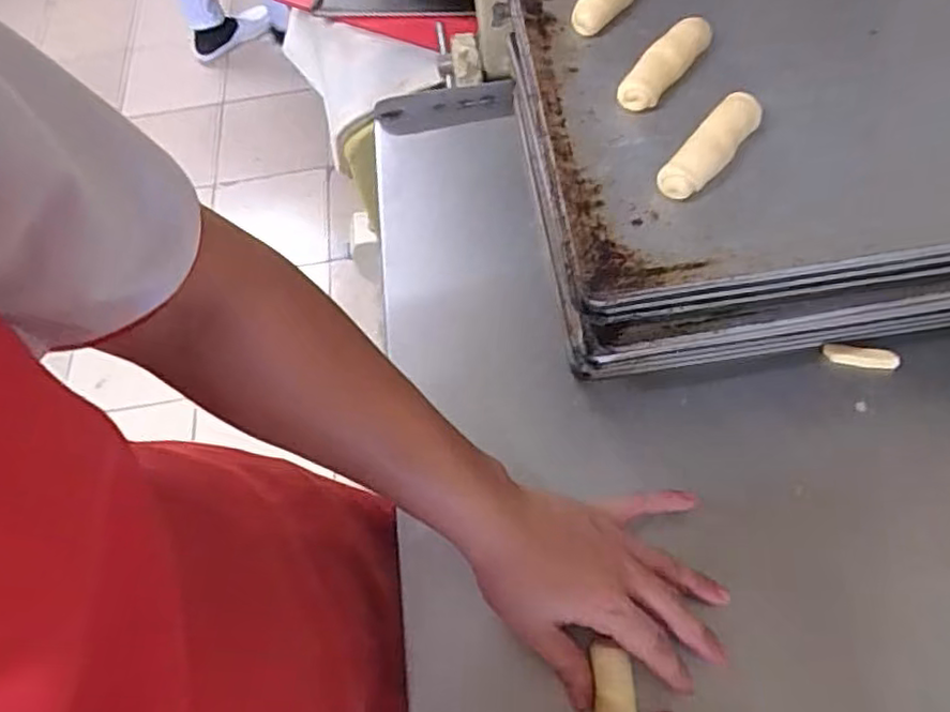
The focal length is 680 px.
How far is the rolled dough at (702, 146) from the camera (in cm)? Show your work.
Edges: (755, 97), (665, 198)
True span ~ 8.7 cm
Span in pixels = sqrt((755 - 665)**2 + (198 - 97)**2) = 135 px
Distance from the camera = focal length * true span / span in pixels = 680 * 8.7 / 135 = 43.8 cm
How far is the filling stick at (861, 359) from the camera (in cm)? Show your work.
Edges: (822, 355), (900, 361)
True span ~ 6.2 cm
Span in pixels = sqrt((900 - 822)**2 + (361 - 355)**2) = 78 px
Distance from the camera = focal length * true span / span in pixels = 680 * 6.2 / 78 = 54.1 cm
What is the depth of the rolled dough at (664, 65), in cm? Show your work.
Edges: (704, 19), (623, 109)
True span ~ 8.6 cm
Span in pixels = sqrt((704 - 623)**2 + (109 - 19)**2) = 121 px
Distance from the camera = focal length * true span / span in pixels = 680 * 8.6 / 121 = 48.3 cm
